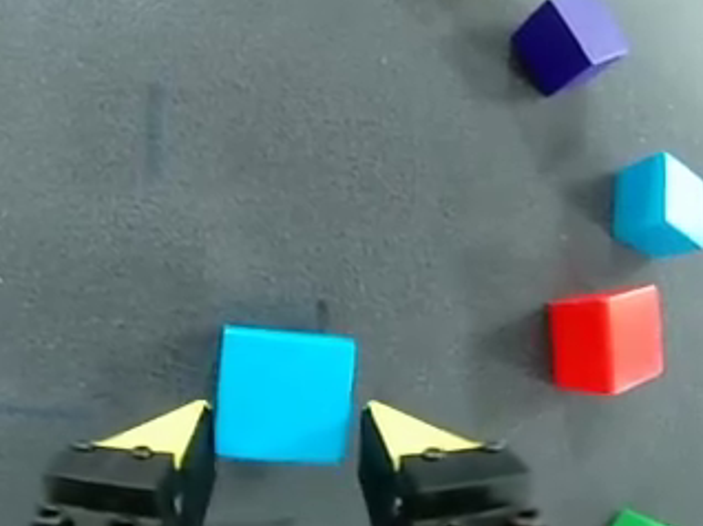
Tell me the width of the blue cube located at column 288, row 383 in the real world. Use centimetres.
3.0 centimetres

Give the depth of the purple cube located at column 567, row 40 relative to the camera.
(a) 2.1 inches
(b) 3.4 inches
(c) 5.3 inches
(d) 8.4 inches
c

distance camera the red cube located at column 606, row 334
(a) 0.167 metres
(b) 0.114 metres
b

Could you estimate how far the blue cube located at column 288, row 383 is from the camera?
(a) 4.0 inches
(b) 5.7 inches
a

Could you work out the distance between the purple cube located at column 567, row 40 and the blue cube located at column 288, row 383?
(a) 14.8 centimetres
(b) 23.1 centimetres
a

